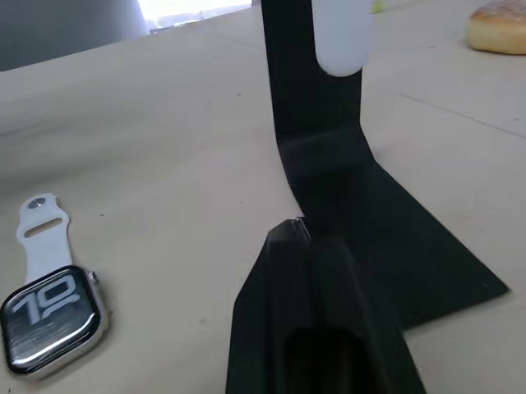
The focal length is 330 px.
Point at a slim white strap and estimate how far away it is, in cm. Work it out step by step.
Pixel: (46, 246)
Endpoints: (19, 241), (66, 232)
Apparent size = √((66 - 19)² + (241 - 232)²) = 48 px
Actual size ≈ 2.8 cm
Depth = focal length × actual size / apparent size = 330 × 2.8 / 48 = 19.2 cm
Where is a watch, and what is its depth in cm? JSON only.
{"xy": [53, 319], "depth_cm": 12.7}
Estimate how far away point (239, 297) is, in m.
0.071
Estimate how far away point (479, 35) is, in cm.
31.4
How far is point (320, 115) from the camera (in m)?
0.185
